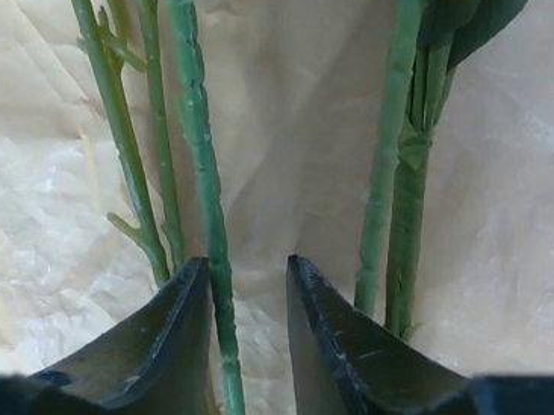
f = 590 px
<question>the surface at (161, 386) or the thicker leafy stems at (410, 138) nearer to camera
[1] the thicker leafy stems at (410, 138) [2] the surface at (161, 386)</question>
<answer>[2]</answer>
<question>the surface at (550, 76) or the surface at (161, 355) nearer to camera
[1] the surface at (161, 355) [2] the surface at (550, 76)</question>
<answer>[1]</answer>
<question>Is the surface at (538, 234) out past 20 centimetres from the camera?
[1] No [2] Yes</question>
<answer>[1]</answer>
